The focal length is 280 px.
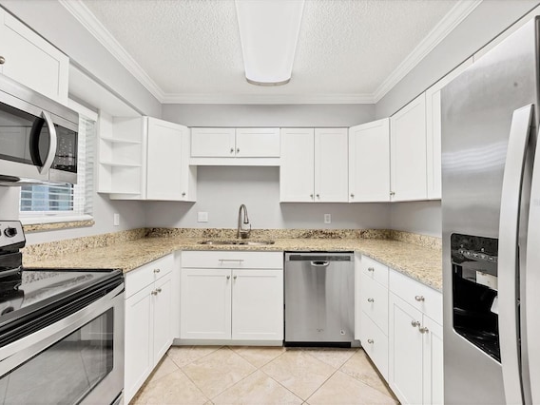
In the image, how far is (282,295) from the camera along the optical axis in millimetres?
2474

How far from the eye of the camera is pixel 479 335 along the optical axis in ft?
2.77

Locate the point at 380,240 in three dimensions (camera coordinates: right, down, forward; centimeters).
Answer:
(121, 41, 308)

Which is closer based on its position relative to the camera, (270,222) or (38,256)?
(38,256)

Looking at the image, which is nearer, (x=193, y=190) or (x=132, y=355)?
(x=132, y=355)

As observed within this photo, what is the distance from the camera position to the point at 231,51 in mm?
2225

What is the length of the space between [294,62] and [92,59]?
1522mm

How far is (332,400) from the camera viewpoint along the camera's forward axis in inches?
71.9

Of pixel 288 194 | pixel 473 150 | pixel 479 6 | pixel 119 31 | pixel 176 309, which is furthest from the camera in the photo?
pixel 288 194

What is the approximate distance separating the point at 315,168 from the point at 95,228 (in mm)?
2139

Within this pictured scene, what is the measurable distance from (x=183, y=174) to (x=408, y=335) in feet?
7.78

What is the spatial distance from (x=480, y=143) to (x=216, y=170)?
8.87 feet

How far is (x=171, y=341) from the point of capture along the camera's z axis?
235 centimetres

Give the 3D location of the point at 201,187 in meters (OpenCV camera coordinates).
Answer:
(-0.80, -0.17, 3.19)

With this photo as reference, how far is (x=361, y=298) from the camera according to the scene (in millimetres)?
2372

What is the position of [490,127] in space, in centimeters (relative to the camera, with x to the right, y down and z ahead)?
(58, -20, 76)

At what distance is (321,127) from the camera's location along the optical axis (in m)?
3.01

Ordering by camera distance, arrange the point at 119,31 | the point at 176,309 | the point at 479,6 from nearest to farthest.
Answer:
the point at 479,6 → the point at 119,31 → the point at 176,309

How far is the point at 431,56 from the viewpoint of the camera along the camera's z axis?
2.12m

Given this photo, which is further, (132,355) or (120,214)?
(120,214)

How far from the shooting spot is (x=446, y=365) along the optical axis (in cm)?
97

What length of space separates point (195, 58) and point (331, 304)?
2.42m

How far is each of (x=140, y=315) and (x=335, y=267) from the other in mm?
1575
